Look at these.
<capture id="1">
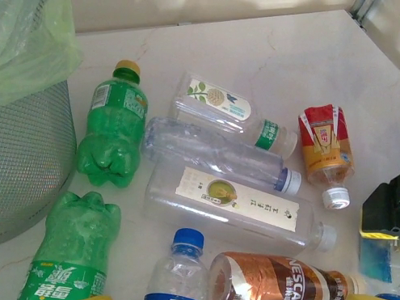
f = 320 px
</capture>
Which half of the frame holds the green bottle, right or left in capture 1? left
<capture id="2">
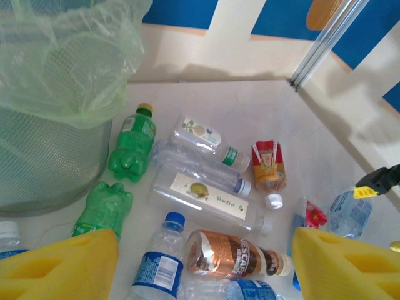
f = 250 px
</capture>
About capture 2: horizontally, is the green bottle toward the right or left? left
